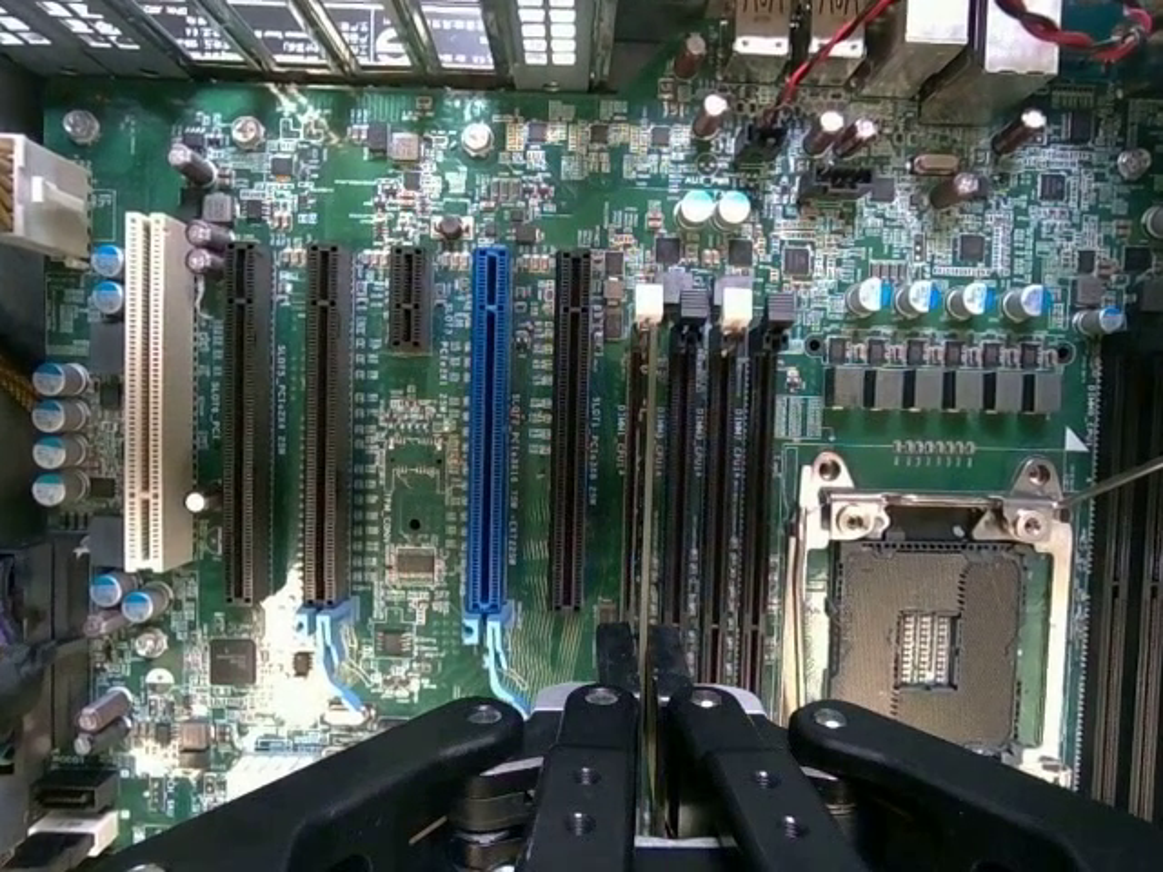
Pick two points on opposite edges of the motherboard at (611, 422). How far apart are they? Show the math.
True span ≈ 26.4 cm
Edges: (53, 456), (1096, 393)
Span in the image = √((1096 - 53)² + (456 - 393)²) = 1045 px
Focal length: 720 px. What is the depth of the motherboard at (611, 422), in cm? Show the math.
Distance from the camera = focal length · true span / span in the image = 720 · 26.4 / 1045 = 18.2 cm
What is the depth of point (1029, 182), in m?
0.18
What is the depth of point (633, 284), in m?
0.18
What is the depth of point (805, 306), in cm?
18.3
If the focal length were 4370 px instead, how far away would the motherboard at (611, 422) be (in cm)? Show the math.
Distance from the camera = focal length · true span / span in the image = 4370 · 26.4 / 1045 = 110.4 cm
